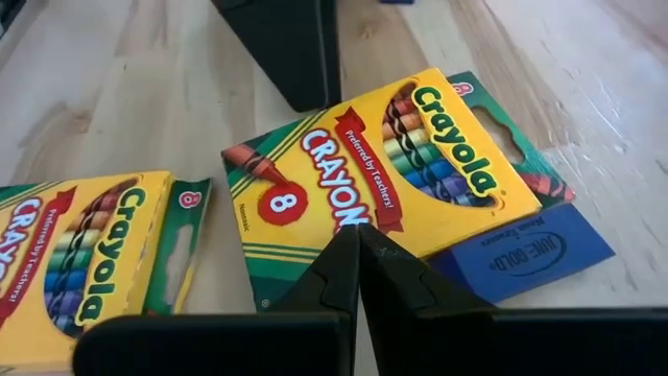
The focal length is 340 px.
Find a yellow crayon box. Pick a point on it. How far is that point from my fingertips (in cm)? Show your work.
Where the fingertips would meet: pixel (364, 246), depth ≈ 10.9 cm
Yellow crayon box: pixel (392, 163), depth ≈ 12.3 cm
Ahead = object depth - fingertip depth = 12.3 - 10.9 = 1.4 cm
Right of the fingertips ≈ 1.2 cm
Down from the fingertips ≈ -2.7 cm
Distance = √(ahead² + right² + down²) = √(1.4² + 1.2² + (-2.7)²) = 3.3 cm
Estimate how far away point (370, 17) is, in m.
0.180
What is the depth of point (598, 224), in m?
0.110
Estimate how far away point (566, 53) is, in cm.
14.9
